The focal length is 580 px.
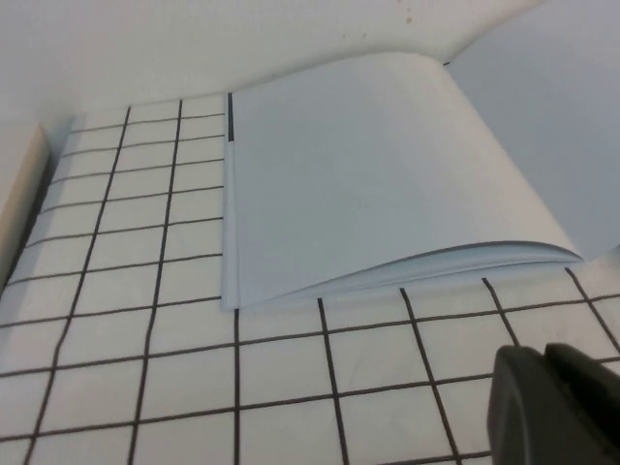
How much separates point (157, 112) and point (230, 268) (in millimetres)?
245

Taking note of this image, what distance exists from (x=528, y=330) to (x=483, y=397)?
0.052m

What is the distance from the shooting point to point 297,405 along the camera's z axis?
0.292m

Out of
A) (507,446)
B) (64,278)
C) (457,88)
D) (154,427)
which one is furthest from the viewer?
(457,88)

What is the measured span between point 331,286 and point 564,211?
6.42 inches

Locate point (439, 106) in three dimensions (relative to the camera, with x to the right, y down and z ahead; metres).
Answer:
(0.109, -0.111, 0.484)

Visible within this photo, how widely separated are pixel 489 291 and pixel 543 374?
0.254 meters

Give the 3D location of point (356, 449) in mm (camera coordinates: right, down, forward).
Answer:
(23, 97, 272)

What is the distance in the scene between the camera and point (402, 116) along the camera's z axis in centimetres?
47.4

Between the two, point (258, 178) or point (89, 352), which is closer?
point (89, 352)

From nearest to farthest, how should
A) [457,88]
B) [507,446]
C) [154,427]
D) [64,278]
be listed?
[507,446], [154,427], [64,278], [457,88]

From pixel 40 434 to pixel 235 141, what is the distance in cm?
28.2

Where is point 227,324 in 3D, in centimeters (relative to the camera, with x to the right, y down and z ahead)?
(-4.6, 4.9, 33.8)

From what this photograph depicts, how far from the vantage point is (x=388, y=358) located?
309 millimetres

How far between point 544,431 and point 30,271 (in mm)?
375

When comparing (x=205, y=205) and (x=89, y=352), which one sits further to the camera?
(x=205, y=205)

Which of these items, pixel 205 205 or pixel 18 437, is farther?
pixel 205 205

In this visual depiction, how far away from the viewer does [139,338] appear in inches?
13.18

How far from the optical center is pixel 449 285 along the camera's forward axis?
0.347 meters

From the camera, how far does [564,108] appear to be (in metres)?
0.449

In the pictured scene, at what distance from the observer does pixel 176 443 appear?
0.922ft

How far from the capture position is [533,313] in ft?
1.067

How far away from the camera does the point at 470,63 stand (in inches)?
21.59
